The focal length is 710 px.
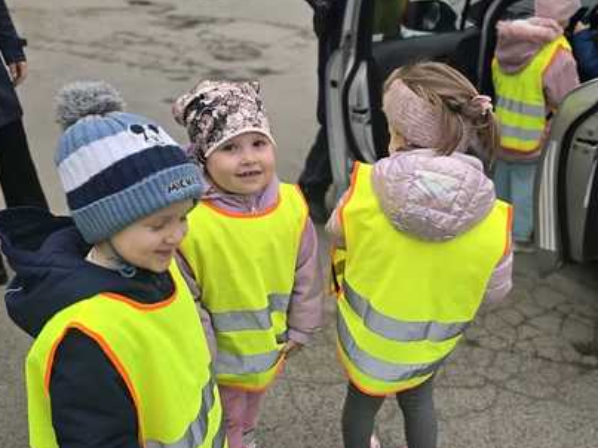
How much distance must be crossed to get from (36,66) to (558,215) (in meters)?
5.68

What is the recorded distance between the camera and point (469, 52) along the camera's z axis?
13.1 ft

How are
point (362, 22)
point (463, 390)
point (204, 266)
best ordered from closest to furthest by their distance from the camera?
point (204, 266), point (463, 390), point (362, 22)

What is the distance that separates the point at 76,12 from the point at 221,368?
8482 millimetres

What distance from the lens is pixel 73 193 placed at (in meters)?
1.38

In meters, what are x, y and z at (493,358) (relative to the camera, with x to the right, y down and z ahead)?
(0.84, 0.58, 3.00)

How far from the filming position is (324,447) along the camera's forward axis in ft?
8.27

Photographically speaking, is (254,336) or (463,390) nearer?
(254,336)

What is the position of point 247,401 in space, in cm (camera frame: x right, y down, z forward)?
(-15, 52, 210)

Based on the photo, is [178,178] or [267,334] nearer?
[178,178]

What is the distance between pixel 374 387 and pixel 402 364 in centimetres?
11

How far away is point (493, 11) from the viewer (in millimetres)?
3916

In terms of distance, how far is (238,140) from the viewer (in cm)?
176

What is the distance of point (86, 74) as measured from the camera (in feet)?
22.7

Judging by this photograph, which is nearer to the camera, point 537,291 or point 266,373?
point 266,373

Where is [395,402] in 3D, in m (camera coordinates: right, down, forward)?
(0.38, 0.70, 2.75)

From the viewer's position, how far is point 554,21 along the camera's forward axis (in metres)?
3.38

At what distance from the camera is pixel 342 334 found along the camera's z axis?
2.06 meters

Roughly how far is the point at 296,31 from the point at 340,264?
717cm

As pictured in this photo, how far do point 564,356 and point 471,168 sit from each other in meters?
1.63

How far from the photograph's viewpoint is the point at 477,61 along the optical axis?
13.2 feet

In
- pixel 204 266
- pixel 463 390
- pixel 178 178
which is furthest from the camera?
pixel 463 390

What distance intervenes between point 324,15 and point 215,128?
2.11 metres
